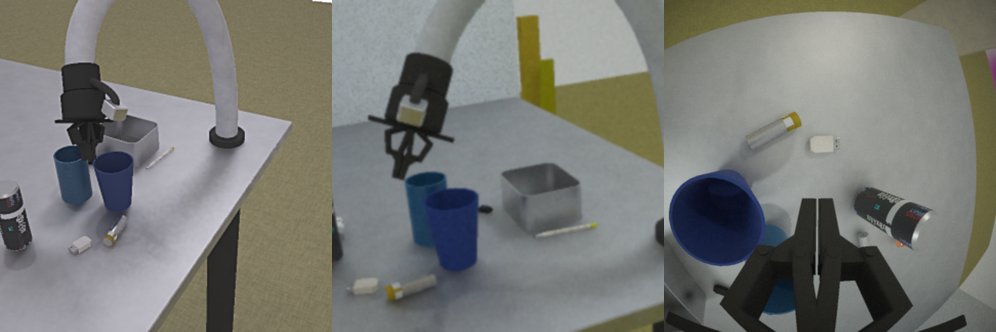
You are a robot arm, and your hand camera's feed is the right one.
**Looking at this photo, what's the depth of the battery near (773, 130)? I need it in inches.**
8.3 inches or so.

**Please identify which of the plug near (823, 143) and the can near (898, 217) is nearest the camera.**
The can is closer.

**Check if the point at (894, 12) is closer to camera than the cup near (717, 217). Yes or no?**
no

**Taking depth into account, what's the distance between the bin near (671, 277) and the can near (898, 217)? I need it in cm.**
Roughly 30.3 centimeters in a straight line.

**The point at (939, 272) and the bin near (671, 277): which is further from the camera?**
Farther: the point at (939, 272)

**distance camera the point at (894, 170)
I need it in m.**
Roughly 0.327 meters.

